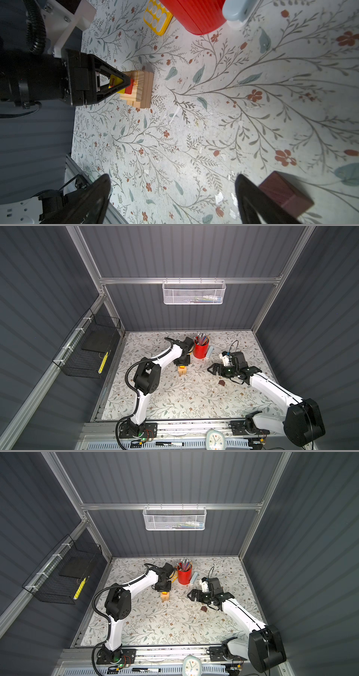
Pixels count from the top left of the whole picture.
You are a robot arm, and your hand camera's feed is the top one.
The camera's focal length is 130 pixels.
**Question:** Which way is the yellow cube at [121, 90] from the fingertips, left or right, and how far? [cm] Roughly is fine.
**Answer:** 10 centimetres left.

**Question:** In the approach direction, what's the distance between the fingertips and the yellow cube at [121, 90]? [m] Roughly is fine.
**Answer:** About 0.17 metres.

